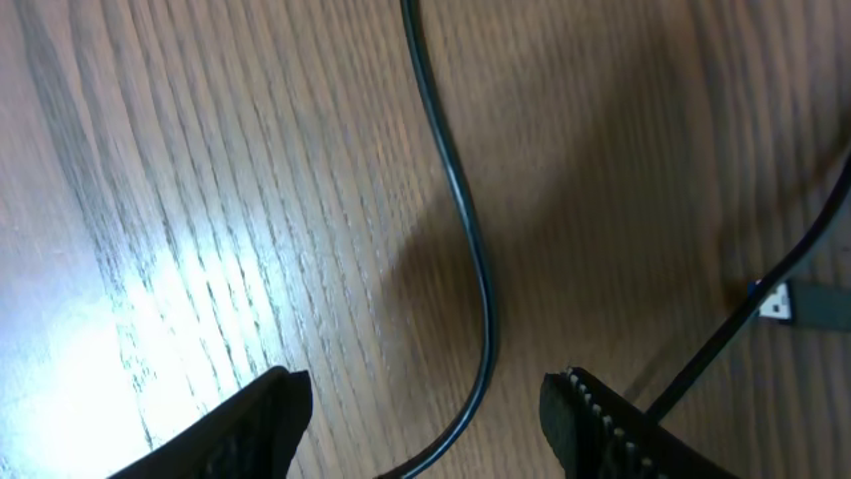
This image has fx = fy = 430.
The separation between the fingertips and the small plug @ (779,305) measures 135 millimeters.
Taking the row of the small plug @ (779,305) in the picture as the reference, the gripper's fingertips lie below it.
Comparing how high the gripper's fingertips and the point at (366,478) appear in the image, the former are higher.
